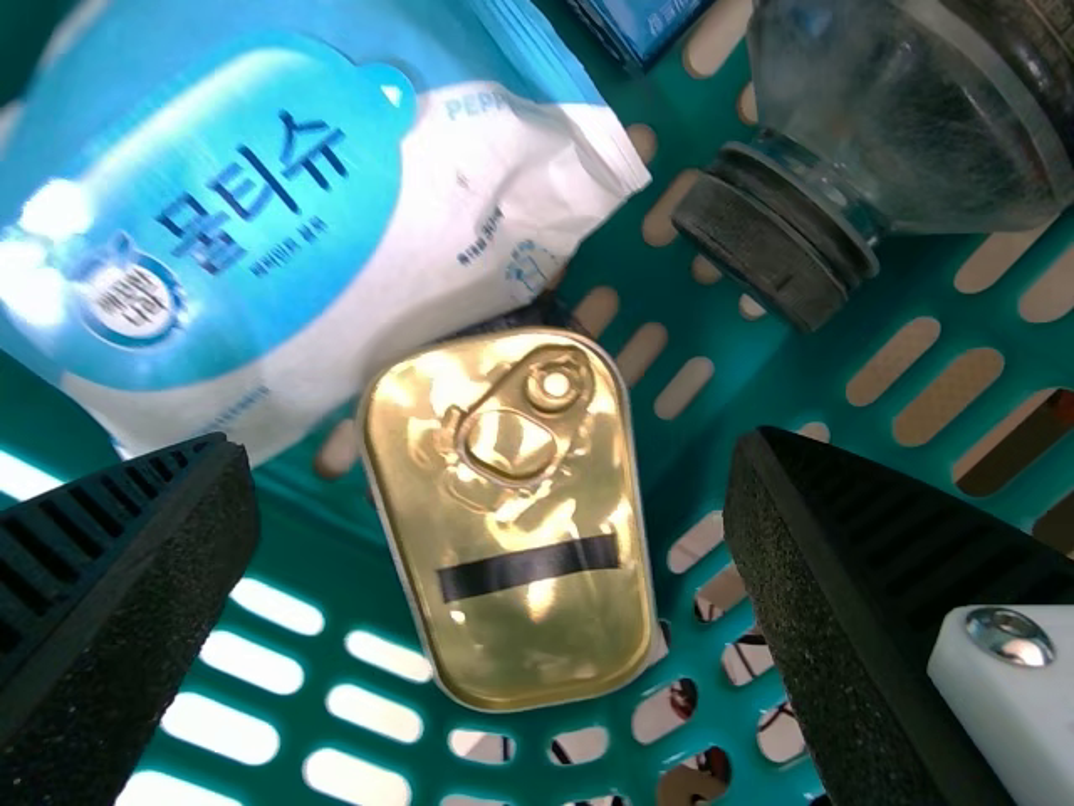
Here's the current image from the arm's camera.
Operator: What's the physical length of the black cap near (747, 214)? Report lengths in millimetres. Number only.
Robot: 38
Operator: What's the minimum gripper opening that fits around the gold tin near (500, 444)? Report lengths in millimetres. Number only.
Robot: 57
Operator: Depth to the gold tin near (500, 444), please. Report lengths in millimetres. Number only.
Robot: 139
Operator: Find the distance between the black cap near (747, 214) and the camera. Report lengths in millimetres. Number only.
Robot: 125
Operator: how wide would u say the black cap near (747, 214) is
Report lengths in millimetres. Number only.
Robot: 19
